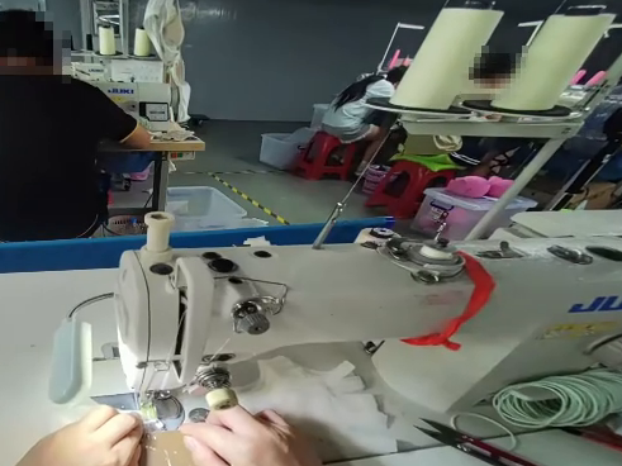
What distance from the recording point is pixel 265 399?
0.37 meters

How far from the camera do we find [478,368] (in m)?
0.41

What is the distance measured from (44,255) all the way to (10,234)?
0.63 meters

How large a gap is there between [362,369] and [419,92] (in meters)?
0.40

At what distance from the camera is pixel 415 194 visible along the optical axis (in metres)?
3.34

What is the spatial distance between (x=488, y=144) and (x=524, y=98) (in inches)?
121.79

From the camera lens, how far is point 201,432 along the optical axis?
273 millimetres

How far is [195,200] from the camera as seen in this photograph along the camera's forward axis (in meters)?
2.42

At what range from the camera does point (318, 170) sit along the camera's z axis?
442.6 cm

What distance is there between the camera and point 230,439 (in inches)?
10.20

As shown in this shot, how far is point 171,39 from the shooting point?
5.577 ft

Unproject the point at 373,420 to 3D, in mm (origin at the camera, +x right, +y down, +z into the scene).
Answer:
(66, 237, 386)

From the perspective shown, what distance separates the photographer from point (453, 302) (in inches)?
11.89

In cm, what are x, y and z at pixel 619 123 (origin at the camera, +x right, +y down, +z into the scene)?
(123.5, -55.9, 252.9)

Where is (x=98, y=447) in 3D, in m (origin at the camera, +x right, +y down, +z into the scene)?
(-0.137, 0.193, 0.214)

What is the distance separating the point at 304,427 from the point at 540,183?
3.50m
